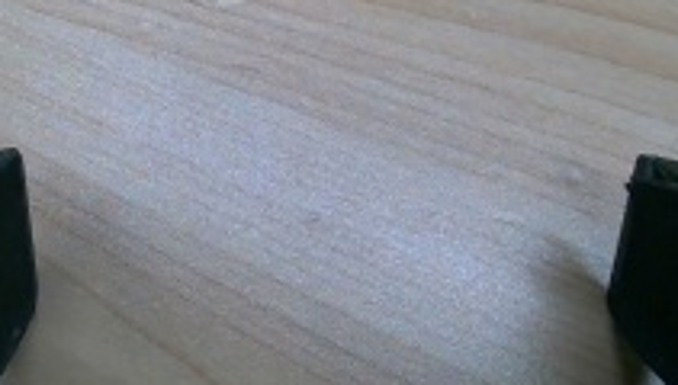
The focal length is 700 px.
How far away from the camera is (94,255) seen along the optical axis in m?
0.101

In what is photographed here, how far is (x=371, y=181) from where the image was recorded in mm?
111

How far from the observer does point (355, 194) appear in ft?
0.360

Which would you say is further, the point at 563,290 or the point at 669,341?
the point at 563,290

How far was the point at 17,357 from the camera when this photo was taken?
3.72 inches

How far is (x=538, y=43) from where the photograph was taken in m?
0.125

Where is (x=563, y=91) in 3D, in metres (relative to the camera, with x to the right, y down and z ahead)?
(0.037, -0.017, 0.121)

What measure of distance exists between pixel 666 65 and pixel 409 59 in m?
0.044

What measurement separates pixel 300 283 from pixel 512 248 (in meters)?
0.033

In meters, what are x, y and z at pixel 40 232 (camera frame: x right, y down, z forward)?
(-0.046, 0.006, 0.102)

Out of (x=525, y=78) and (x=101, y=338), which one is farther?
(x=525, y=78)

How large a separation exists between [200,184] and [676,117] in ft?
0.260

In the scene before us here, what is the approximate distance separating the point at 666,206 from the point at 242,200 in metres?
0.057

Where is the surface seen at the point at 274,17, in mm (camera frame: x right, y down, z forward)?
(-12, -31, 122)

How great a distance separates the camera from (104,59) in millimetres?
115

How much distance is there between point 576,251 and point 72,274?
0.247 ft

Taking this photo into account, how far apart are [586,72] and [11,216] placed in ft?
0.312

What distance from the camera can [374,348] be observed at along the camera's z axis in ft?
0.330

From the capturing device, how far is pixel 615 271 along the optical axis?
105mm

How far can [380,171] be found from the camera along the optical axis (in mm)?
112
